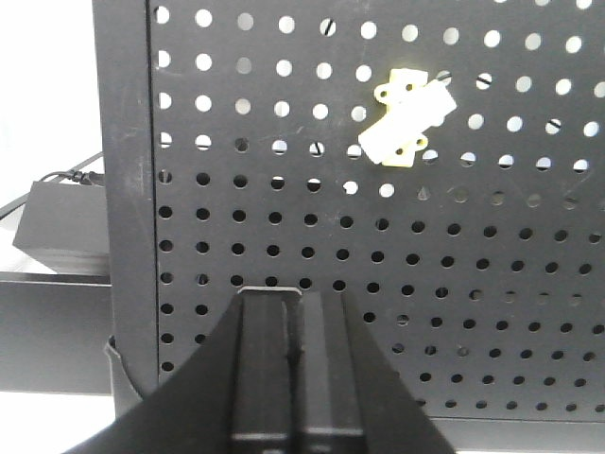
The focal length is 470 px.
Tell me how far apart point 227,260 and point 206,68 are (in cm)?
8.1

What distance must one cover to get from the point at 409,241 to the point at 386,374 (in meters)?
0.127

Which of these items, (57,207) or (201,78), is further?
(57,207)

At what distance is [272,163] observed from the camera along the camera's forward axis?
19.1cm

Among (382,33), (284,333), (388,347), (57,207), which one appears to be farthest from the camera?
(57,207)

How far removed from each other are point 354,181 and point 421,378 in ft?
0.355

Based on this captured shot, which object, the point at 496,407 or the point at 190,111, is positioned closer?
the point at 190,111

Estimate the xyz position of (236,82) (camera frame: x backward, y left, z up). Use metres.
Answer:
(-0.181, 0.021, 0.048)

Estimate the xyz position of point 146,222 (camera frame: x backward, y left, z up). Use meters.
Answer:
(-0.199, 0.062, -0.007)

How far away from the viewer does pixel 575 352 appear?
22.3 cm

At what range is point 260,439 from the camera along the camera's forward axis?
0.226 ft

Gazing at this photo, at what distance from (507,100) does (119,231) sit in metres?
0.167

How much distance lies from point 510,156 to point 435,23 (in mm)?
62

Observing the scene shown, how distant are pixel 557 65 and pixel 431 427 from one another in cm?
16.4

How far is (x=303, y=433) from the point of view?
7.1 centimetres

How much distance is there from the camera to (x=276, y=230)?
201 millimetres

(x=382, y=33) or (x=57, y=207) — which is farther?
(x=57, y=207)

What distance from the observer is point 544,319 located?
217 millimetres

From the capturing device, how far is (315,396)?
0.250 feet

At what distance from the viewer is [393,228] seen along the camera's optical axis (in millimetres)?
200

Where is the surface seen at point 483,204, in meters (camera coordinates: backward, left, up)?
(-0.196, -0.080, 0.001)

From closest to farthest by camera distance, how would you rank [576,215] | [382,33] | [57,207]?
[382,33] < [576,215] < [57,207]

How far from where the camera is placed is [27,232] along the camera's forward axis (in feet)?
0.804
